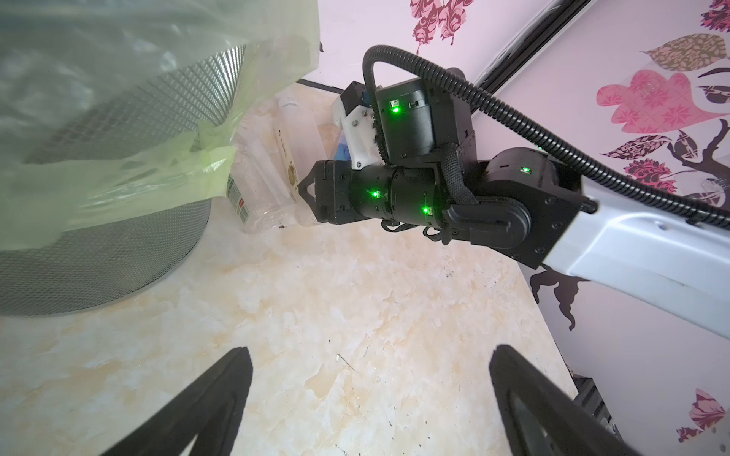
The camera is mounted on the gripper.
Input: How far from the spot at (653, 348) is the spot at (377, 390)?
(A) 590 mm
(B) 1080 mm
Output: (A) 590 mm
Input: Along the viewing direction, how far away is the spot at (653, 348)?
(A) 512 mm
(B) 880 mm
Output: (A) 512 mm
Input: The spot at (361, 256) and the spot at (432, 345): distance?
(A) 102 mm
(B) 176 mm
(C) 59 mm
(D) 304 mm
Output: (B) 176 mm
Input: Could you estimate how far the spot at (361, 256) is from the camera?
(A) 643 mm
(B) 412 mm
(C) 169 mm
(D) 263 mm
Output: (B) 412 mm
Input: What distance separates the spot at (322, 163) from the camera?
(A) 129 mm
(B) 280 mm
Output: (B) 280 mm
